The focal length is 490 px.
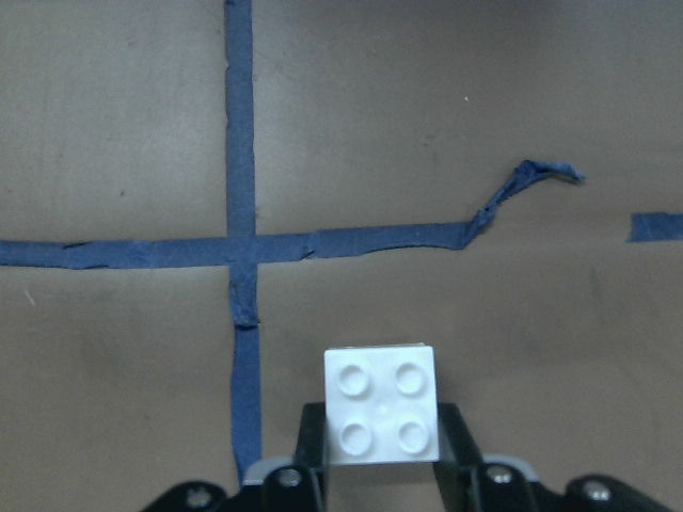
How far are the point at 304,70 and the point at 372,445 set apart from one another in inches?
5.19

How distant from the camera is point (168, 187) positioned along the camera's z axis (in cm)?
17.8

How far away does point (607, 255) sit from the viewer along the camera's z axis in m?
0.17

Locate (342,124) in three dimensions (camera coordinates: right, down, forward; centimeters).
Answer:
(-0.2, -4.7, 18.0)

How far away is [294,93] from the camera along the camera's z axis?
182mm

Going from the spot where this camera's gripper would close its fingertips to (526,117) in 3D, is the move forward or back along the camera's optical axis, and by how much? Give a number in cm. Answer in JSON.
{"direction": "forward", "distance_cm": 1.9}

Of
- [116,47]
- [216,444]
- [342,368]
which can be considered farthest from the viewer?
[116,47]

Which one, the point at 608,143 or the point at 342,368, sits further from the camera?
the point at 608,143

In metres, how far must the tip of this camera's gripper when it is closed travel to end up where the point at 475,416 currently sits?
0.03

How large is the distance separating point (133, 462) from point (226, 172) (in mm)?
104

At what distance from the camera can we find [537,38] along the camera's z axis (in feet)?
0.60

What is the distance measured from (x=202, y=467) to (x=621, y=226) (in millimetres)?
165

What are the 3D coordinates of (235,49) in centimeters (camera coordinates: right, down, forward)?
(-4.2, -7.6, 18.5)

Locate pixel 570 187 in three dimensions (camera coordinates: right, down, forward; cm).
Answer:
(7.9, -2.3, 17.5)

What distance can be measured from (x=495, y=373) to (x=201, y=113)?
0.14 metres

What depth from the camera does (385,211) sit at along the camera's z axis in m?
0.17

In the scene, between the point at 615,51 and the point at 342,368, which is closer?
the point at 342,368

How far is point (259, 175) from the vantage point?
0.583 ft

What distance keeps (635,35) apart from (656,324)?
107mm

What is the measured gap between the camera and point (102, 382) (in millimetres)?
168

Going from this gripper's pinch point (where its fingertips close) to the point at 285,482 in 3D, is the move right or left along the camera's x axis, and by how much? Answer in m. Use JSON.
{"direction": "left", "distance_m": 0.025}

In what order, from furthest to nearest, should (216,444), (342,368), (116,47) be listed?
(116,47)
(216,444)
(342,368)

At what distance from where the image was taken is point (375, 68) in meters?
0.18

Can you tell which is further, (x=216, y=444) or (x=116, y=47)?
(x=116, y=47)

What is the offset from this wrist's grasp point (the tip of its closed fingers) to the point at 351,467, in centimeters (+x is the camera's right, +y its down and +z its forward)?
(-1.0, 1.1, 0.3)

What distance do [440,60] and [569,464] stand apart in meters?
0.15

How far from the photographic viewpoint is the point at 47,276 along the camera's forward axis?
0.17 meters
